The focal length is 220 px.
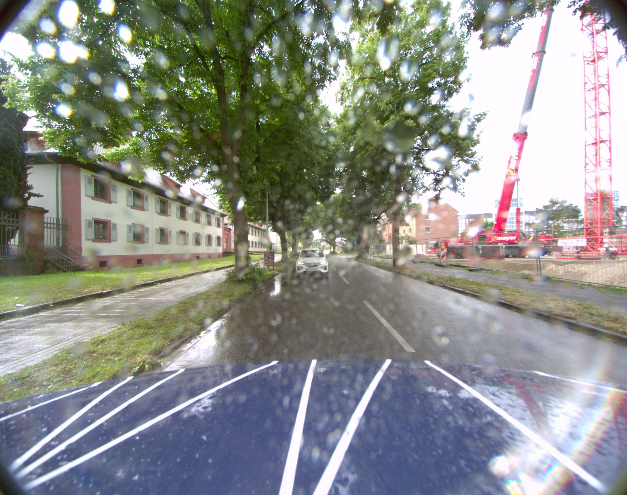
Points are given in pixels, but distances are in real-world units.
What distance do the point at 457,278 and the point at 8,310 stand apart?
592 inches

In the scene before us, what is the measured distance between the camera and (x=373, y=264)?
1928cm

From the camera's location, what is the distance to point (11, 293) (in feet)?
21.3

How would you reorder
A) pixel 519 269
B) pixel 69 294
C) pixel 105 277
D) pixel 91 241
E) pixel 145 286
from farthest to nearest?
pixel 519 269, pixel 91 241, pixel 105 277, pixel 145 286, pixel 69 294

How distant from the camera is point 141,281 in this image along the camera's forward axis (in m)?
8.98

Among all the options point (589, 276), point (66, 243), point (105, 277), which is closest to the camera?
point (105, 277)

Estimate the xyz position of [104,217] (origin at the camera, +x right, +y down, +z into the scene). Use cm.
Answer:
(-1525, -232, 1597)

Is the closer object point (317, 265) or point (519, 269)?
point (317, 265)

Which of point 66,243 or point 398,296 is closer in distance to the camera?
point 398,296

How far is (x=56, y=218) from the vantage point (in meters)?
13.8

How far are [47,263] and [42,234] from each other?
1641 millimetres

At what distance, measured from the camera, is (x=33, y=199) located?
1371 cm

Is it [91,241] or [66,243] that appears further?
[91,241]

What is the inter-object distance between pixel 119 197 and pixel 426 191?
2282 cm

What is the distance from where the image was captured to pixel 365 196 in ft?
77.8

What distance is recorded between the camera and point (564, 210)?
67.0 m

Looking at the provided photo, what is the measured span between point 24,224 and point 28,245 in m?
1.13

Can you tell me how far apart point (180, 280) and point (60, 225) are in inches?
407

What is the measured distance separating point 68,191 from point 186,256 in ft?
42.2

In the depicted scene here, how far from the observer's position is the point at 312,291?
27.3 ft

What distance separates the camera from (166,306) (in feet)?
19.6

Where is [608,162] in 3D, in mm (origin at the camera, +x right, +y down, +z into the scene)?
(46799, -14016, 35096)

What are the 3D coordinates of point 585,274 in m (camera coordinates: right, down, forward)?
(21.18, 1.92, 17.26)
